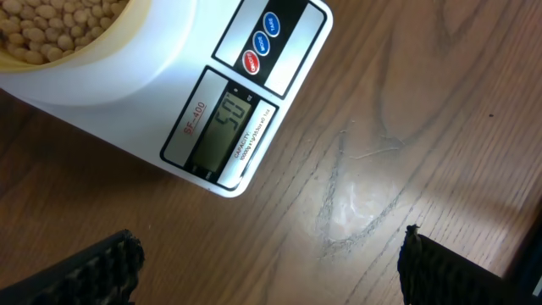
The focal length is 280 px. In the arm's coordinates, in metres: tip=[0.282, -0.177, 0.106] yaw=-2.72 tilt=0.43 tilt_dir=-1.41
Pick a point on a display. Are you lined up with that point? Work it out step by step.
Display: at (230, 117)
Going straight down, the gripper lands at: (253, 190)
Gap right in the picture ≈ -0.017 m
Gap up in the picture ≈ 0.053 m
Picture right, in the arm's axes = (cos(yaw), sin(yaw)) = (cos(-2.72), sin(-2.72)) = (-0.912, -0.409)
Picture up, in the arm's axes = (-sin(yaw), cos(yaw)) = (0.409, -0.912)
Move = gap right × picture right + gap up × picture up = -0.017 × (-0.912, -0.409) + 0.053 × (0.409, -0.912) = (0.037, -0.041) m
Target = tip + move = (0.282, -0.177) + (0.037, -0.041) = (0.319, -0.218) m
Distance to move = √(0.037² + (-0.041)²) = 0.055 m
Lined up (within 0.02 m)? 0.055 ≥ 0.02, so no
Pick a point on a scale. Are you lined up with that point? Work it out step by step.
Scale: at (196, 123)
Going straight down, the gripper lands at: (253, 190)
Gap right in the picture ≈ -0.038 m
Gap up in the picture ≈ 0.049 m
Picture right, in the arm's axes = (cos(yaw), sin(yaw)) = (cos(-2.72), sin(-2.72)) = (-0.912, -0.409)
Picture up, in the arm's axes = (-sin(yaw), cos(yaw)) = (0.409, -0.912)
Move = gap right × picture right + gap up × picture up = -0.038 × (-0.912, -0.409) + 0.049 × (0.409, -0.912) = (0.055, -0.029) m
Target = tip + move = (0.282, -0.177) + (0.055, -0.029) = (0.337, -0.206) m
Distance to move = √(0.055² + (-0.029)²) = 0.062 m
Lined up (within 0.02 m)? 0.062 ≥ 0.02, so no
